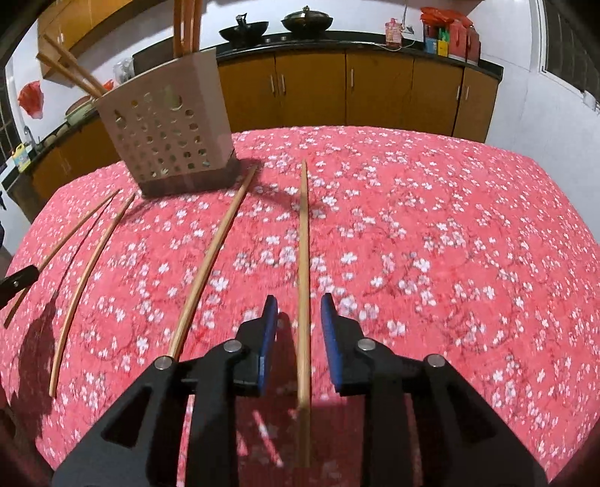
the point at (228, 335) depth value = 12.9 centimeters
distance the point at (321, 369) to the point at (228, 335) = 5.9 centimeters
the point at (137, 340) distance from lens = 12.5 centimeters
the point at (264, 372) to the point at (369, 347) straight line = 3.8 centimeters
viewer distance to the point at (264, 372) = 6.7 centimeters
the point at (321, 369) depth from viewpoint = 11.3 centimeters
